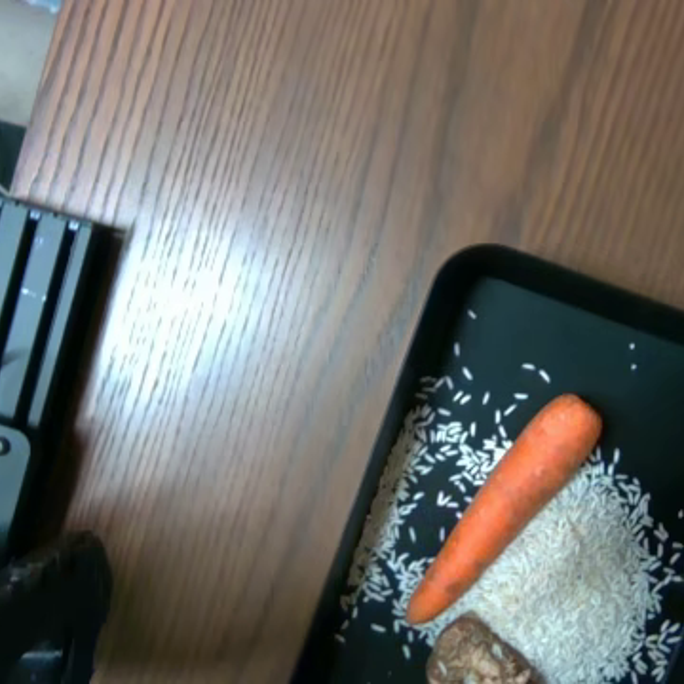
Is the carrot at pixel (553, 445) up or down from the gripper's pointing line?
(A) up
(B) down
B
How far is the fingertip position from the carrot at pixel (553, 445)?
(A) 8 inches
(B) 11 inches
A
